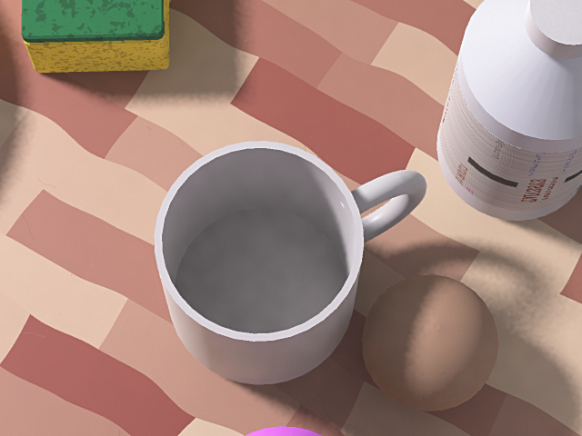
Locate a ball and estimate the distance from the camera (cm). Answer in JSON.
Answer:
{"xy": [429, 342], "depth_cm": 63.3}

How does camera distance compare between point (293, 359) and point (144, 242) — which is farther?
point (144, 242)

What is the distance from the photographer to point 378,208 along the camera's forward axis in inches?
27.91

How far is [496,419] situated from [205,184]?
0.529 feet

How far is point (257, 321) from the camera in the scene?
0.689m

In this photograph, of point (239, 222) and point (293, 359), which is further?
point (239, 222)

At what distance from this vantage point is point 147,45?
700 mm

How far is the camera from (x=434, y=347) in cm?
63.3

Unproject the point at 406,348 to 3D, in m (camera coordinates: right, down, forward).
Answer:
(0.046, 0.052, 0.635)

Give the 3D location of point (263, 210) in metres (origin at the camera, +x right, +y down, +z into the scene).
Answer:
(-0.012, -0.003, 0.704)

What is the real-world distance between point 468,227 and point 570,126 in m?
0.111

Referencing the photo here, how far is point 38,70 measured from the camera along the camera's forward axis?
2.372ft

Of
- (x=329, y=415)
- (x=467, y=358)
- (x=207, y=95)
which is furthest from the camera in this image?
(x=207, y=95)

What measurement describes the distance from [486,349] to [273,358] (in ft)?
0.284

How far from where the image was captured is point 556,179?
657 millimetres

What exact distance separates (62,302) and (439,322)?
0.171 meters

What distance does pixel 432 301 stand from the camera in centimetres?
64.0

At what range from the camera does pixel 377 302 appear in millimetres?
656
